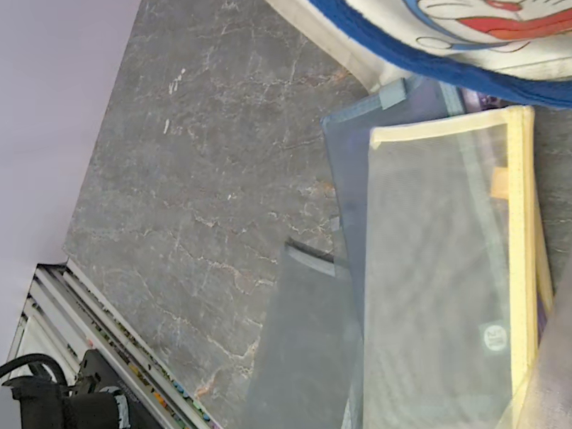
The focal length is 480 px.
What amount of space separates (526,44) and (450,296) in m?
0.169

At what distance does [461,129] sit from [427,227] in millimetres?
77

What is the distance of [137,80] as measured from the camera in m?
0.677

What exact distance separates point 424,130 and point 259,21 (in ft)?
0.898

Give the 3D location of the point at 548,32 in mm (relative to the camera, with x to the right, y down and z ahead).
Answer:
(134, -86, 226)

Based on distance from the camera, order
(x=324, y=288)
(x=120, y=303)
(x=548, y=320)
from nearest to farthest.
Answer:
(x=548, y=320), (x=324, y=288), (x=120, y=303)

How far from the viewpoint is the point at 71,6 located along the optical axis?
67.2 cm

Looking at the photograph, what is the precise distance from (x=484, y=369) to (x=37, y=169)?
661 millimetres

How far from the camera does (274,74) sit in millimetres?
494

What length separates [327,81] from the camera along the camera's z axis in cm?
44.4

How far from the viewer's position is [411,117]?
341 mm

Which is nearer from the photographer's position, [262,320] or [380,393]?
[380,393]

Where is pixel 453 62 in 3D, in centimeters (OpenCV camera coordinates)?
(9.5, -8.0, 25.8)

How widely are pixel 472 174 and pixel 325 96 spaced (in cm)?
17.1

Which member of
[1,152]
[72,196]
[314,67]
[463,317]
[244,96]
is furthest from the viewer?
[72,196]

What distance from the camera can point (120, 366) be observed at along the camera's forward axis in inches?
23.89

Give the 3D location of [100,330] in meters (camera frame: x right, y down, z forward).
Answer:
(-0.241, 0.141, 0.666)

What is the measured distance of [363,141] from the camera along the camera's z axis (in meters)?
0.380

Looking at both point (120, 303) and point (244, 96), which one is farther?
point (120, 303)

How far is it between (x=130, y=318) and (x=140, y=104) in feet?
0.860

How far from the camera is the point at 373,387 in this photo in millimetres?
368

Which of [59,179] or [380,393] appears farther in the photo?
[59,179]

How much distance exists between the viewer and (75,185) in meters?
0.768
